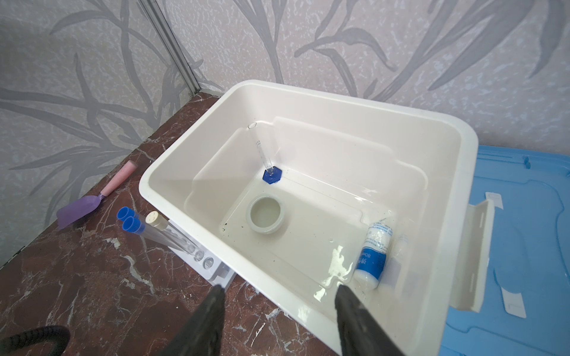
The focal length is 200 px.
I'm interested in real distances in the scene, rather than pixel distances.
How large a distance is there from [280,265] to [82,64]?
68.1 cm

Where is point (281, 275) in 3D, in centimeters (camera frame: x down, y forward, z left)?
(14.4, 32.2, -0.7)

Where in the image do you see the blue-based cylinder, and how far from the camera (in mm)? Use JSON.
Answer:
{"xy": [271, 176], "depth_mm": 427}

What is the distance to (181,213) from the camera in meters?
0.213

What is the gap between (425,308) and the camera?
5.12 inches

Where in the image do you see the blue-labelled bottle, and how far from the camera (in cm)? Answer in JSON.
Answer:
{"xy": [373, 259], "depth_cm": 28.0}

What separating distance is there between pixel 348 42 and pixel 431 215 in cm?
33.9

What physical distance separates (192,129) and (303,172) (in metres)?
0.223

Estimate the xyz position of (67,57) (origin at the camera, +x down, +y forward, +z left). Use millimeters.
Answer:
(-283, 494, 518)

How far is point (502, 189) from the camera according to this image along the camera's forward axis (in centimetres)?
31.8

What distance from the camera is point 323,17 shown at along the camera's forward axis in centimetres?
37.5

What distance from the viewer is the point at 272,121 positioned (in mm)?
368

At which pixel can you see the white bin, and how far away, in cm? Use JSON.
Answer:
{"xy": [308, 92], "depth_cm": 28.7}

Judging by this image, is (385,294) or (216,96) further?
(216,96)

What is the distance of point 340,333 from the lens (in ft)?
0.285

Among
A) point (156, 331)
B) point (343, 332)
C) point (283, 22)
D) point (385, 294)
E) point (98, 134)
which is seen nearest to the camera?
point (343, 332)

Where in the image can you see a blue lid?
[524, 246]

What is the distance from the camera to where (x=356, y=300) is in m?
0.080

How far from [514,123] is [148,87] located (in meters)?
0.894

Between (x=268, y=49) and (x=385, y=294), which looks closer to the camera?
(x=385, y=294)

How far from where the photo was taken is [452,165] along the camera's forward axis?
187mm
